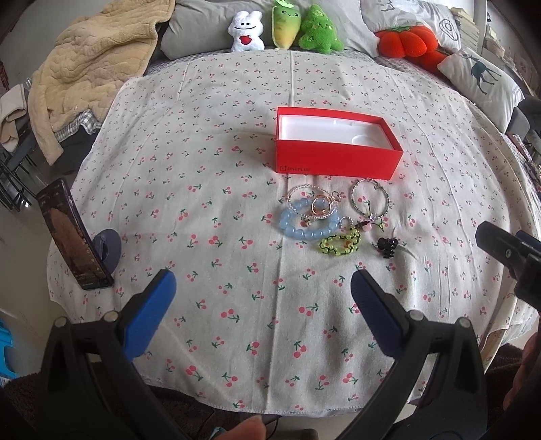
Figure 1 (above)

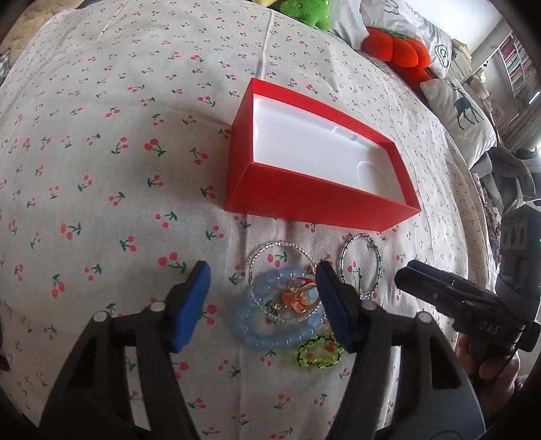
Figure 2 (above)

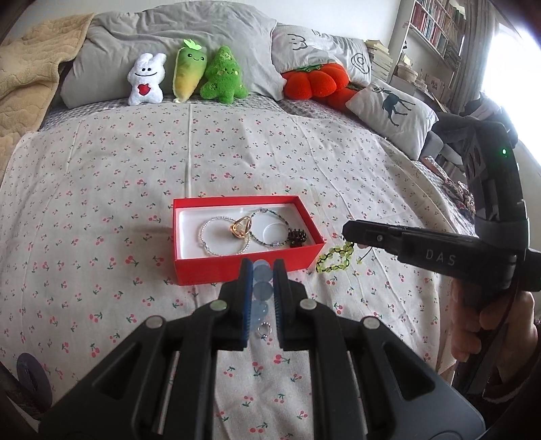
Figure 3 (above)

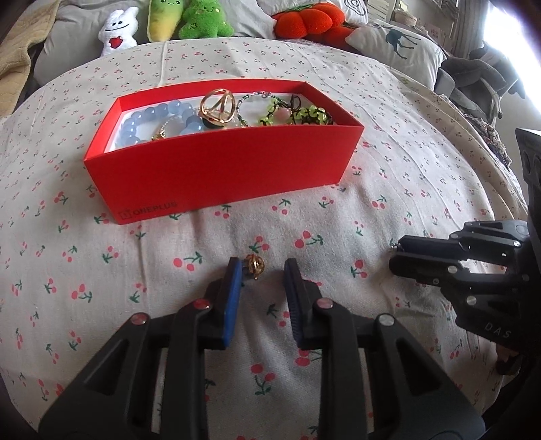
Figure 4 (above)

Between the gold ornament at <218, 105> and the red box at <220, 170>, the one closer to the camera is the red box.
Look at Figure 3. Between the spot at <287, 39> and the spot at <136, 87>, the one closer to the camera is the spot at <136, 87>.
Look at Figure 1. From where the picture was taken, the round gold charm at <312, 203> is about twenty-six centimetres away.
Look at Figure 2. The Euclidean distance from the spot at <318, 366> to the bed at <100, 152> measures twenty-three centimetres.
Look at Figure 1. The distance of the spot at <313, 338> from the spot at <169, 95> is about sixty-one centimetres.
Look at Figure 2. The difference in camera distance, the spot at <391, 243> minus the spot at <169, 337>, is fourteen centimetres.
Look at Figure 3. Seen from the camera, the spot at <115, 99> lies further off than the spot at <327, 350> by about forty-six centimetres.
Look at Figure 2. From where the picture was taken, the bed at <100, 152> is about twelve centimetres away.
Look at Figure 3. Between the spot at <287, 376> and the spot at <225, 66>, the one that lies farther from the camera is the spot at <225, 66>.
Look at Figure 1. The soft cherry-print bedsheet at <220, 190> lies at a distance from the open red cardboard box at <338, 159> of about sixteen centimetres.
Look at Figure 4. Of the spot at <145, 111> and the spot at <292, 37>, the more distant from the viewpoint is the spot at <292, 37>.
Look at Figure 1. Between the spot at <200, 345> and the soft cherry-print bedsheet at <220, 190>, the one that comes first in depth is the spot at <200, 345>.
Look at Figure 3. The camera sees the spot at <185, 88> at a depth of fifty-three centimetres.
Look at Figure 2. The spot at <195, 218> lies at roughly fourteen centimetres from the camera.
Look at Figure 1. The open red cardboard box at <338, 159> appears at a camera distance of twenty-six centimetres.
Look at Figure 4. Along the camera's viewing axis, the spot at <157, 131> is thirteen centimetres out.
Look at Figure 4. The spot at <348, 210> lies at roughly fifteen centimetres from the camera.
